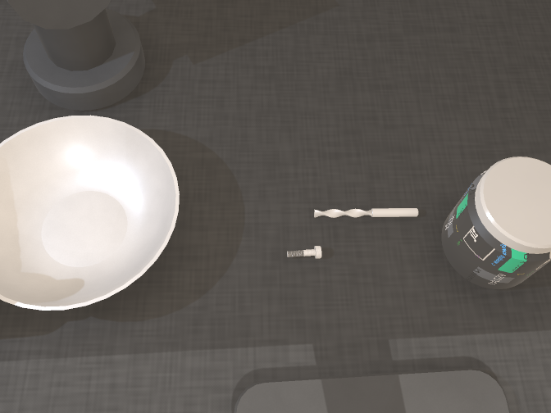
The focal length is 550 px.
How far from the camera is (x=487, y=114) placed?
578 mm

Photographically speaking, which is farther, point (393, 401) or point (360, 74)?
point (360, 74)

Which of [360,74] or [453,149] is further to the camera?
[360,74]

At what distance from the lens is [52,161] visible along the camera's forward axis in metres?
0.51

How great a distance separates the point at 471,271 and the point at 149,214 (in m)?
0.29

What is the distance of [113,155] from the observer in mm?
512

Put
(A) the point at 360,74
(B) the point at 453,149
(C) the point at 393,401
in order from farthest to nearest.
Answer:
1. (A) the point at 360,74
2. (B) the point at 453,149
3. (C) the point at 393,401

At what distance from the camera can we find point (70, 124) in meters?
0.50

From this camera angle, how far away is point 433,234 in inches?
20.16

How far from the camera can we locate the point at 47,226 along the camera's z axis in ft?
1.63

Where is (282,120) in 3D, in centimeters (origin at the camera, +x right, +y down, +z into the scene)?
(0.7, -8.9, 56.5)

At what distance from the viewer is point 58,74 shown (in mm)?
536

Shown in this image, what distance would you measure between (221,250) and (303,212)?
8.5 centimetres

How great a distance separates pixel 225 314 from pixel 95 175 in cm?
18.2

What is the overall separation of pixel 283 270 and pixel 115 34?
0.975 feet

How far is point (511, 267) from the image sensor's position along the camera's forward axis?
43.8 centimetres

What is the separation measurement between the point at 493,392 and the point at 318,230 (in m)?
0.20

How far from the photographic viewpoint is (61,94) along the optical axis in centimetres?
53.5

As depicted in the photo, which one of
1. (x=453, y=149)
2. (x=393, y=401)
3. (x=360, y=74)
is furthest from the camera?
(x=360, y=74)

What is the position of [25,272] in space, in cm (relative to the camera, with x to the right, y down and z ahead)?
(-21.2, 5.6, 46.6)

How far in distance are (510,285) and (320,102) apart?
0.851 ft

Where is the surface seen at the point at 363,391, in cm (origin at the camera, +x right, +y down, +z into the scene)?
(7.0, 14.8, 43.6)
